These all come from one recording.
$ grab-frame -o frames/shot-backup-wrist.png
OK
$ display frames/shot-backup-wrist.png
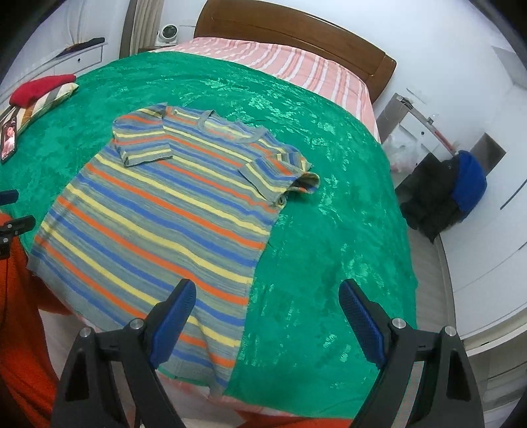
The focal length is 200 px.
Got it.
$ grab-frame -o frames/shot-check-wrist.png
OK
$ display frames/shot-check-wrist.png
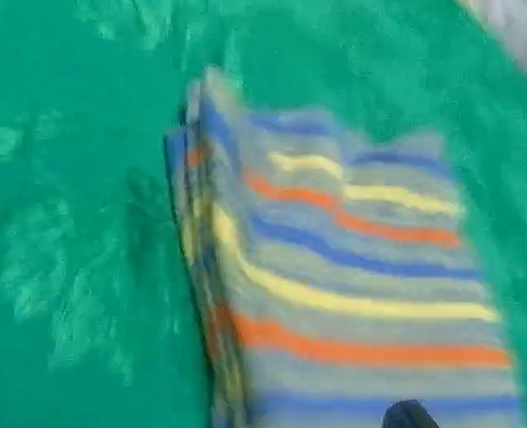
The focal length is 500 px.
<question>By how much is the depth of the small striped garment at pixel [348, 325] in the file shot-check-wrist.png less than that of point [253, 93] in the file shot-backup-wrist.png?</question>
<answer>16.7 inches</answer>
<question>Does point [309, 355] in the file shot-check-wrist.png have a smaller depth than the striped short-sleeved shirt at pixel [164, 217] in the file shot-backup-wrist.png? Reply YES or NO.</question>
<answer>YES</answer>
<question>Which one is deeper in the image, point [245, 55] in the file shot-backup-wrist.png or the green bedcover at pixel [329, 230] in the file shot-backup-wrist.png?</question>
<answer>point [245, 55] in the file shot-backup-wrist.png</answer>
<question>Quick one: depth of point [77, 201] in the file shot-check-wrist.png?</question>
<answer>7.6 inches</answer>
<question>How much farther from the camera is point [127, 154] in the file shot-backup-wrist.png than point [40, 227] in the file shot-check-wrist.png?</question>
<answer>4.3 inches</answer>
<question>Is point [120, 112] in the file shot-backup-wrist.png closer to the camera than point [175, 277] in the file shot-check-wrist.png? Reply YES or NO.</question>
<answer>NO</answer>
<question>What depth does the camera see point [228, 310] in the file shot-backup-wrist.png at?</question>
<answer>9.0 inches</answer>
